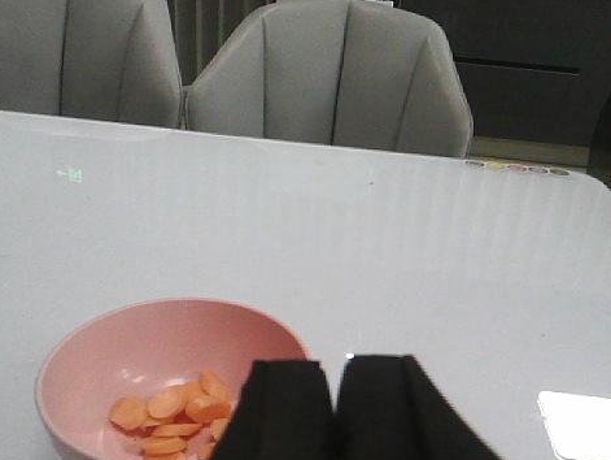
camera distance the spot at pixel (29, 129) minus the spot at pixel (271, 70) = -28.2cm.
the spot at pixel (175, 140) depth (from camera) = 84.0cm.
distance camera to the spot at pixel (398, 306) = 50.8cm.
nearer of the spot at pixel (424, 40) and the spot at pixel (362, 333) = The spot at pixel (362, 333).
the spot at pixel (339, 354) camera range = 44.3cm.
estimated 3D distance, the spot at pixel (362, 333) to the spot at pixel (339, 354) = 3.3cm.
